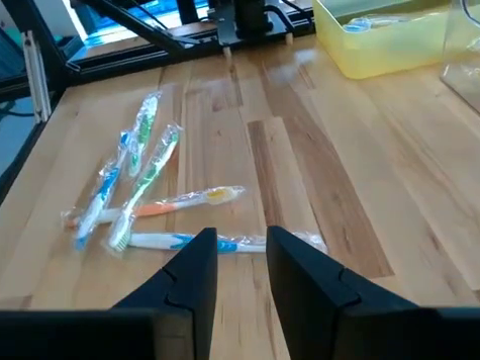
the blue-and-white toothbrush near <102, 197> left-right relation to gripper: Left
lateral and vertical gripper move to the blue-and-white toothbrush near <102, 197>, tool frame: Left by 13.6 cm and down by 8.7 cm
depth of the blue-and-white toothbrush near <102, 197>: 35.8 cm
